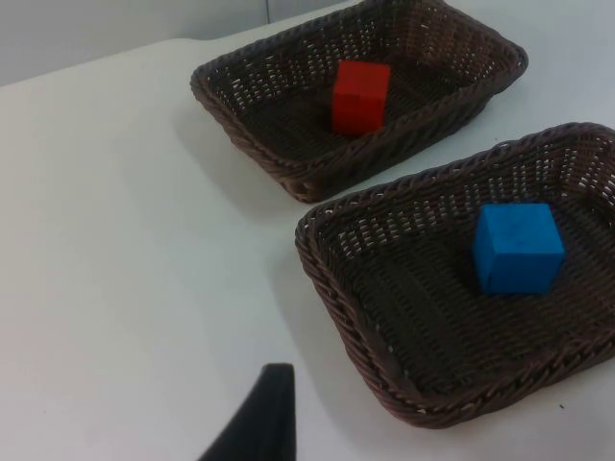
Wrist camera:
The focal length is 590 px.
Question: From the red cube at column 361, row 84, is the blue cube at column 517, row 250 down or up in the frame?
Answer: down

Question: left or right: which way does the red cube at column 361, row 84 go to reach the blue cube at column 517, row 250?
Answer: right

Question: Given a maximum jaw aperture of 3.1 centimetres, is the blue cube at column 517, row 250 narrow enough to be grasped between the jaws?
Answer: no

